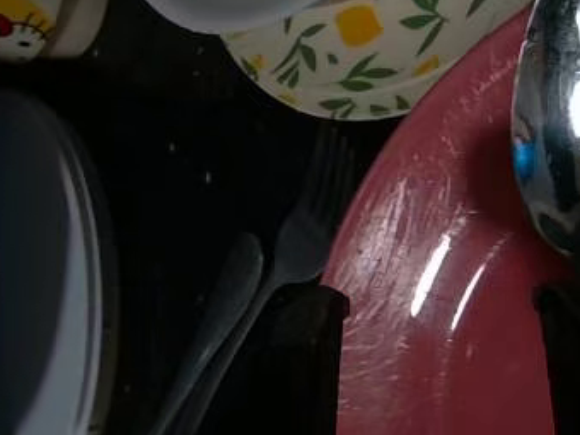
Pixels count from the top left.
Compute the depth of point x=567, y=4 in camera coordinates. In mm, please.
131
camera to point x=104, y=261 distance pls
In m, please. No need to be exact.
0.32
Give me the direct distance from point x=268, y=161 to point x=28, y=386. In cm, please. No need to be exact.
16
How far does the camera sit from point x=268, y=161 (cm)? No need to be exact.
25
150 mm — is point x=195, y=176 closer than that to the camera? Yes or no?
no
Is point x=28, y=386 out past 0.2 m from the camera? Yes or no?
yes
